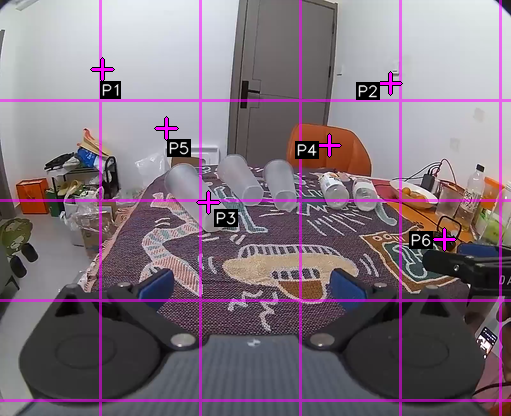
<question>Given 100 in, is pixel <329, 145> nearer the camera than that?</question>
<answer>Yes</answer>
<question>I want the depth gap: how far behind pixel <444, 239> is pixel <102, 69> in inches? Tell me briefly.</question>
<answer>Estimated 36 in.</answer>
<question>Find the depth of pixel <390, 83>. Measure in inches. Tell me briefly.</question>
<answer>43 in, roughly.</answer>
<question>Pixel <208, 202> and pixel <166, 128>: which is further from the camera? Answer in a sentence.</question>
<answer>Pixel <166, 128> is the farther one.</answer>
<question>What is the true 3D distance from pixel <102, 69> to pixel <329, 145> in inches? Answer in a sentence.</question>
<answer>I get 72 in.</answer>
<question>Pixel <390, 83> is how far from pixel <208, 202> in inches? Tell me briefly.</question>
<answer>53 in</answer>
